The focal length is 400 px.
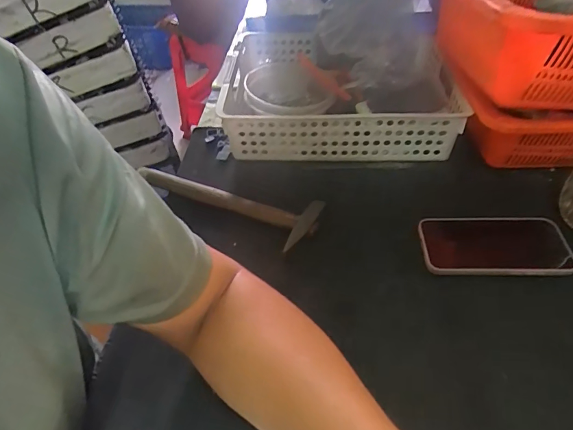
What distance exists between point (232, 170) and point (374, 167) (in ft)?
0.692

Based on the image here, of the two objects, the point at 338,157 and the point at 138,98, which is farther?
the point at 138,98

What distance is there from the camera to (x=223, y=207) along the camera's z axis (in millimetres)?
518

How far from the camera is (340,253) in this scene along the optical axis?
1.589 ft

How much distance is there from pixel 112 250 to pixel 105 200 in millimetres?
31

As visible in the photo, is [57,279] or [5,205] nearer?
[5,205]

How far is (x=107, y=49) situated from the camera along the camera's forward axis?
110.7 centimetres

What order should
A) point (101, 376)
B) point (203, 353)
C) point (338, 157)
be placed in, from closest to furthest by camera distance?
1. point (203, 353)
2. point (101, 376)
3. point (338, 157)

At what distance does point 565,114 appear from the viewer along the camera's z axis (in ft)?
1.510

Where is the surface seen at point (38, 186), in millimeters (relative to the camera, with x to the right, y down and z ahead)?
(-123, -14, 196)

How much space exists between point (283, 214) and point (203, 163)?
175mm

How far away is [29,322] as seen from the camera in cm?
21.6

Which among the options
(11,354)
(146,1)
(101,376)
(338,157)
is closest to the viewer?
(11,354)

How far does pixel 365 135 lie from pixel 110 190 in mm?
386

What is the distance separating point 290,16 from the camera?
68.9cm

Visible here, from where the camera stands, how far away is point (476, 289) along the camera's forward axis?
0.431m

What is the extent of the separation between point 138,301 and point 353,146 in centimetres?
38.7

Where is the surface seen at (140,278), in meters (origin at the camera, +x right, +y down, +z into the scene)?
(-0.094, 0.041, 0.257)

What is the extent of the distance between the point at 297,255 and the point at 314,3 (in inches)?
16.70

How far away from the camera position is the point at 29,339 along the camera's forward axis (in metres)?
0.219

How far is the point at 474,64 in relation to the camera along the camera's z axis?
0.464m

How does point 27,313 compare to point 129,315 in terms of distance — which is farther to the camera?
point 129,315

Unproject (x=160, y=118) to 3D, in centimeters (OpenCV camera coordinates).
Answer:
(-44.3, -33.9, 140.3)
